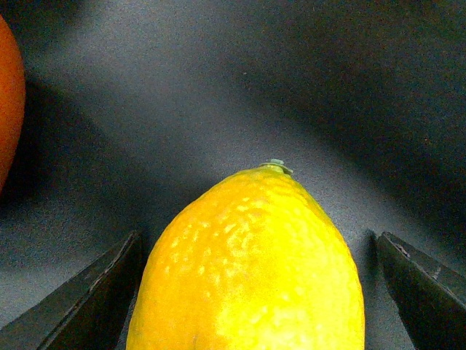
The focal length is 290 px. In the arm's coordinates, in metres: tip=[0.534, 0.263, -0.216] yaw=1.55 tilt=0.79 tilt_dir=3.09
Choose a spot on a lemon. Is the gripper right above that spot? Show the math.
Lemon: pixel (251, 263)
Spot straight below the gripper: (255, 243)
Gap right in the image ≈ -0.006 m
Gap up in the image ≈ -0.006 m
Image right, in the arm's axes = (cos(yaw), sin(yaw)) = (cos(1.55), sin(1.55)) = (0.021, 1.000)
Image up, in the arm's axes = (-sin(yaw), cos(yaw)) = (-1.000, 0.021)
Move = gap right * image right + gap up * image up = -0.006 * (0.021, 1.000) + (-0.006) * (-1.000, 0.021) = (0.006, -0.006) m
Target = tip + move = (0.534, 0.263) + (0.006, -0.006) = (0.540, 0.257) m
Length of the move = sqrt(0.006^2 + (-0.006)^2) = 0.008 m
Lined up (within 0.02 m)? 0.008 < 0.02, so yes
